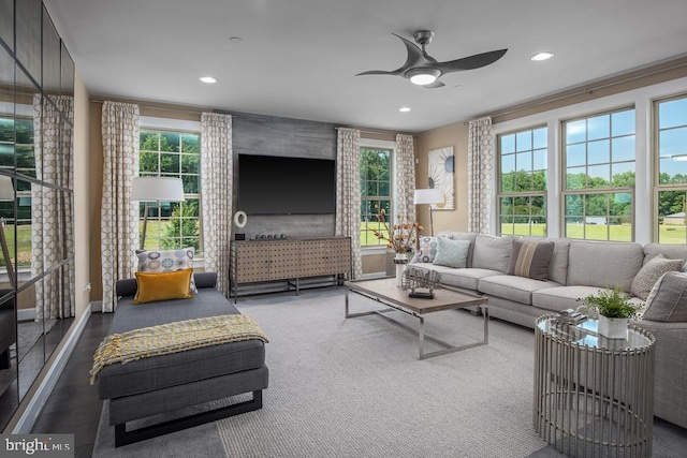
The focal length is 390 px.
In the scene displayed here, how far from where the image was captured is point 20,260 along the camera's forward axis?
85.5 inches

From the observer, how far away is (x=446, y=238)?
548 centimetres

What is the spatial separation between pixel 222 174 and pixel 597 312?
15.6 ft

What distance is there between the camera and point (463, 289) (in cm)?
470

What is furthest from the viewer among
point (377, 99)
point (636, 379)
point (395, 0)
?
point (377, 99)

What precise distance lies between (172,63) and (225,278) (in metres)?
2.92

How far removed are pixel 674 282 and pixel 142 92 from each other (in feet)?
18.0

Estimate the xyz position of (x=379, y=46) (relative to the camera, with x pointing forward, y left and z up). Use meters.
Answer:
(3.49, -0.32, 1.64)

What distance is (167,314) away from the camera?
308cm

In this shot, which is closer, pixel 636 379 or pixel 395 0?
pixel 636 379

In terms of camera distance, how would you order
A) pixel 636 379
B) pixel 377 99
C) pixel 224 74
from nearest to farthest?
pixel 636 379, pixel 224 74, pixel 377 99

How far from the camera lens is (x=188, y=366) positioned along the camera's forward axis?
225 centimetres

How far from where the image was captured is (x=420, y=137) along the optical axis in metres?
7.27

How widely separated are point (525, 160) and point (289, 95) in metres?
3.40

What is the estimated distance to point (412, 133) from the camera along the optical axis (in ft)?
23.9

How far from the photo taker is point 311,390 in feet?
8.86

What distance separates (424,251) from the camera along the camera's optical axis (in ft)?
18.6

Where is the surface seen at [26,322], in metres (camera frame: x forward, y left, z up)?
(2.30, 1.88, -0.55)

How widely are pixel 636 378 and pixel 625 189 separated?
3.20m

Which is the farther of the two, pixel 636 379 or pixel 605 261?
pixel 605 261

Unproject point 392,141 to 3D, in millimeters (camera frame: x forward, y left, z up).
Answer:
(7105, -895, 1612)

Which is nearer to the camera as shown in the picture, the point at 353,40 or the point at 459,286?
the point at 353,40

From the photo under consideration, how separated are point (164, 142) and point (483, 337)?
15.6 feet
